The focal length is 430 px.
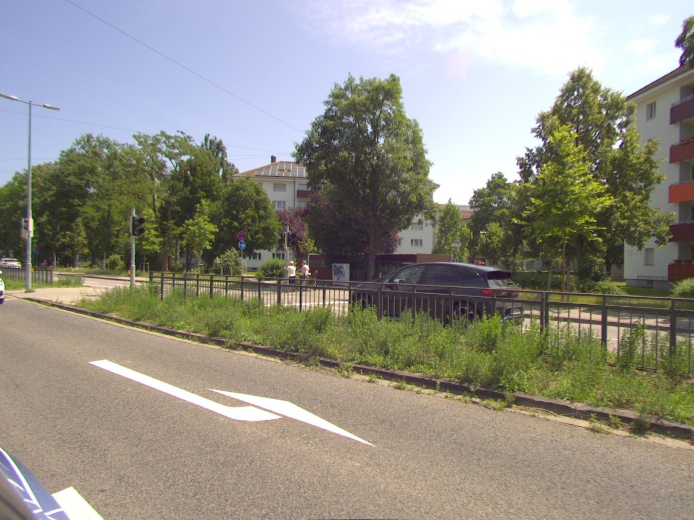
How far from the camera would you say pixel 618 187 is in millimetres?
19947

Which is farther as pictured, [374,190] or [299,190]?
[299,190]

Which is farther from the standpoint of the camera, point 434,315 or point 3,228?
point 3,228

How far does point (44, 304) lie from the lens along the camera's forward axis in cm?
1264

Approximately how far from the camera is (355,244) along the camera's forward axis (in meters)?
29.4

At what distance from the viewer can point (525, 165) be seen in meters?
24.9

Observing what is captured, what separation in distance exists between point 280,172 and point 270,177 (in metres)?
1.84

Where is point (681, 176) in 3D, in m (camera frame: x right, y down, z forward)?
(22.84, -5.55, 28.78)

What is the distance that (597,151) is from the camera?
74.5 ft

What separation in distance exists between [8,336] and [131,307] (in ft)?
9.56

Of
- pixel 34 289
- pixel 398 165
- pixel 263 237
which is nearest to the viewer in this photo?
pixel 34 289

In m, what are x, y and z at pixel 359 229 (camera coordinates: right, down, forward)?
(0.87, -2.01, 28.69)

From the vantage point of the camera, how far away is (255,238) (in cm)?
4372

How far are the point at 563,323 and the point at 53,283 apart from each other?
21942mm

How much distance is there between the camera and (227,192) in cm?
4622

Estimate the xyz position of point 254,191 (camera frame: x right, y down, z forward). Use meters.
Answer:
(-9.26, -6.69, 43.71)

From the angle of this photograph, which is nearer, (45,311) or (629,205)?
(45,311)

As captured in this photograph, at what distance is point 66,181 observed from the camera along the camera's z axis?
60730 millimetres

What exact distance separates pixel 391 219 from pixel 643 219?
1446cm

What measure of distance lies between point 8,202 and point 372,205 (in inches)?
3031

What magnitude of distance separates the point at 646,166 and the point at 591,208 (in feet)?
34.4

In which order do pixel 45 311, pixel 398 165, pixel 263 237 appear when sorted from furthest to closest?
1. pixel 263 237
2. pixel 398 165
3. pixel 45 311

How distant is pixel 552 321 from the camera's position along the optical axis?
5720 millimetres
